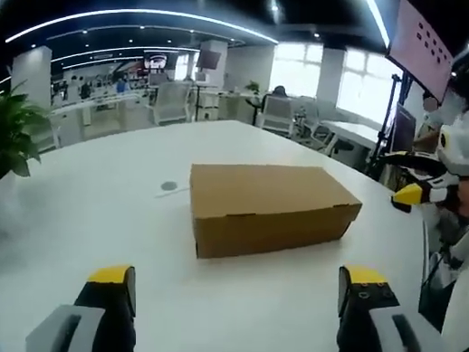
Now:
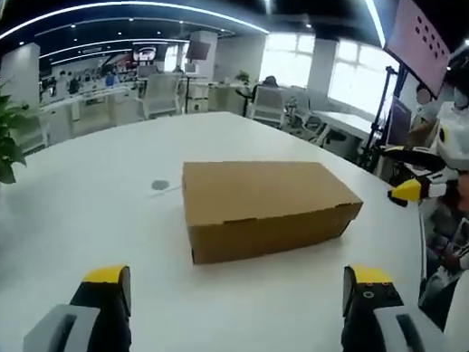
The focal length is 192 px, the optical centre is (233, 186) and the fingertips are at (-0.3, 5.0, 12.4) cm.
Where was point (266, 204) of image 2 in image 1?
[268, 202]
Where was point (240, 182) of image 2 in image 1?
[244, 182]
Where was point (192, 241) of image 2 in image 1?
[196, 235]
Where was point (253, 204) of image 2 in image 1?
[257, 201]
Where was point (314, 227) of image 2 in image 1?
[315, 226]
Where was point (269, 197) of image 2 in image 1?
[270, 196]
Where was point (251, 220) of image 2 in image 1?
[251, 215]
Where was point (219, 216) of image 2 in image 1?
[222, 211]
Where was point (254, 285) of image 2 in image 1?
[256, 280]
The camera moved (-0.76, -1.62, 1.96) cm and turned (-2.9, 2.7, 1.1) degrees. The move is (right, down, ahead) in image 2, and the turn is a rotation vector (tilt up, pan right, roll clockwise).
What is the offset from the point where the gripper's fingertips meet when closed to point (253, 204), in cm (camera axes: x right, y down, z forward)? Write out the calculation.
Same point in image 1: (257, 201)
Lens distortion: small
Without the rotation = (257, 201) rotated by (2.9, -2.7, -1.1) degrees = (248, 191)
Shift in y = 191 - 204 = -13 px
Pixels from centre = 191 - 186 = 5 px
Depth = (focal length * move down - pixels from centre * move ahead) / shift = (192 * (-1.62) - 5 * 1.96) / (-13) = (-311.04 - 9.8) / (-13) = -320.84 / (-13) = 24.7 cm
Right of the camera = (x - centre x) * depth / focal length = (253 - 233) * 24.7 / 192 = 2.6 cm
Down from the camera = (y - centre y) * depth / focal length = (204 - 186) * 24.7 / 192 = 2.3 cm
Offset = (right, down, depth) - fingertips = (2.6, 2.3, 24.7) - (-0.3, 5.0, 12.4) = (2.9, -2.7, 12.3) cm
If I closed now, would that point be between the fingertips? no
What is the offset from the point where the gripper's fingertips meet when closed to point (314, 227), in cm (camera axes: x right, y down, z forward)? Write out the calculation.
Same point in image 1: (315, 226)
Lens distortion: too large to triangulate
Estimated depth ~ 28.3 cm
Right of the camera ~ 13.0 cm
Down from the camera ~ 6.6 cm
Offset = (right, down, depth) - fingertips = (13.0, 6.6, 28.3) - (-0.3, 5.0, 12.4) = (13.3, 1.6, 15.9) cm
If I closed now, would that point be between the fingertips? no
